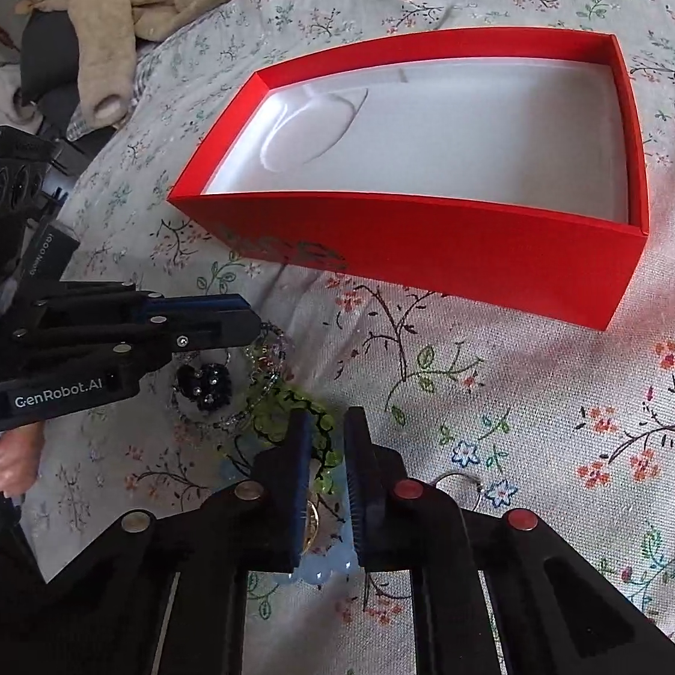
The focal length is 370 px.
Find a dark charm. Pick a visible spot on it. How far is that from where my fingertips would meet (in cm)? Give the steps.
Where the fingertips would meet: pixel (331, 426), depth ≈ 12.9 cm
Dark charm: pixel (204, 383), depth ≈ 16.3 cm
Ahead = object depth - fingertip depth = 16.3 - 12.9 = 3.4 cm
Right of the fingertips ≈ -5.8 cm
Down from the fingertips ≈ -1.0 cm
Total distance = √(ahead² + right² + down²) = √(3.4² + (-5.8)² + (-1.0)²) = 6.8 cm
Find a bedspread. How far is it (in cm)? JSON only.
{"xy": [628, 412], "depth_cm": 8.4}
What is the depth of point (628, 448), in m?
0.082
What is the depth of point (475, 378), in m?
0.112
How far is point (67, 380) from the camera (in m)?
0.092
